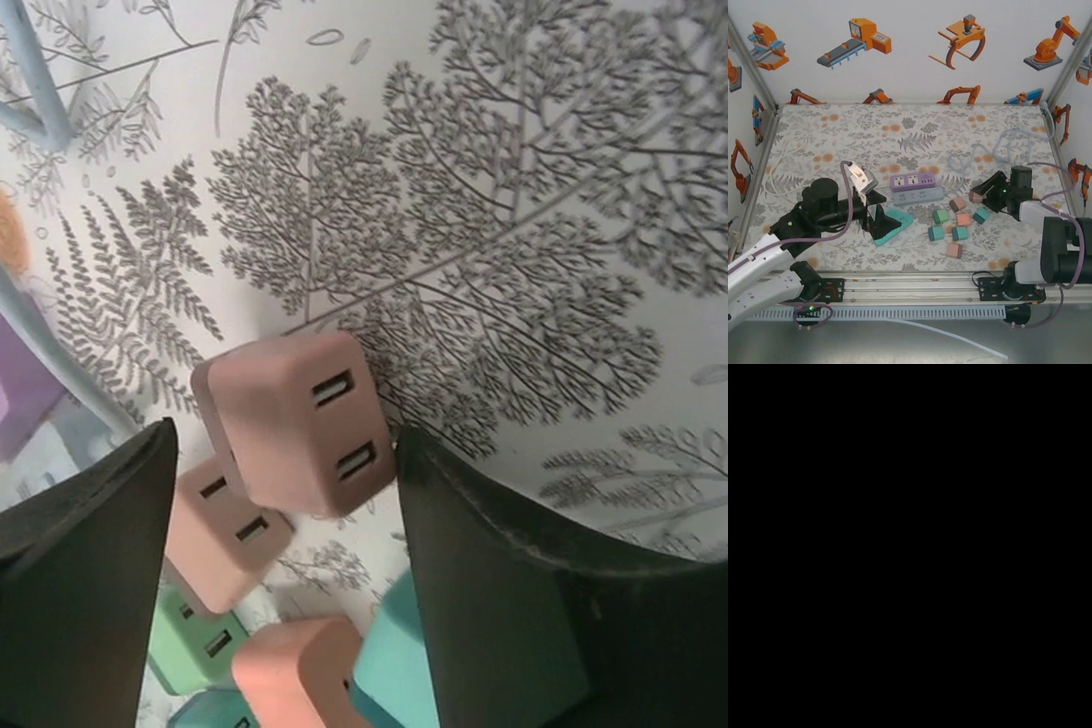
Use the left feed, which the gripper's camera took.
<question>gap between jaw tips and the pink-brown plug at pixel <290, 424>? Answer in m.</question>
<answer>Roughly 0.019 m</answer>
